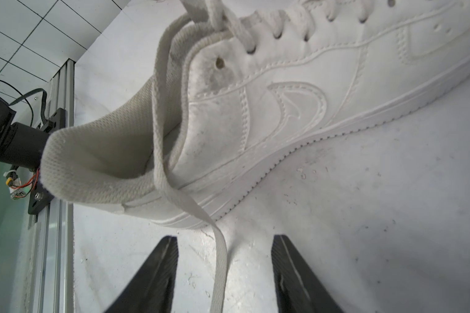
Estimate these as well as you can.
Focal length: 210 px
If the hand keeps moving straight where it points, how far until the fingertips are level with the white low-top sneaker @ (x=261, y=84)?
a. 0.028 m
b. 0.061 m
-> a
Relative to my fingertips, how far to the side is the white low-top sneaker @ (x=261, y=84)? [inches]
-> right by 0.6 in
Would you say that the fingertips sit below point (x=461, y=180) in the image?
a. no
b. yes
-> b
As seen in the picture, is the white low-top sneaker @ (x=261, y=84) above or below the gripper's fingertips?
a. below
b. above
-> b
